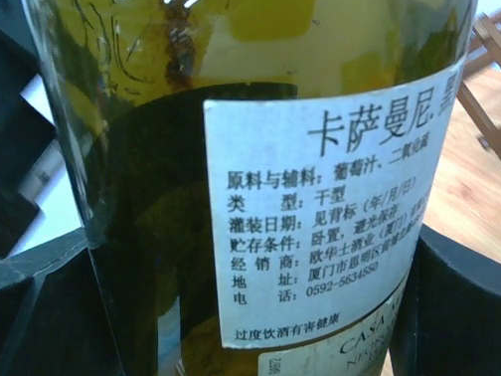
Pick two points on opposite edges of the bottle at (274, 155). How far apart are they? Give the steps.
Physical size ≈ 7.0 cm
Endpoints: (65, 155), (439, 155)
Apparent size = 439 - 65 = 374 px
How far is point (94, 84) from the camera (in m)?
0.066
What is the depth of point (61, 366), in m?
0.090
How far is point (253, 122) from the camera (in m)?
0.063
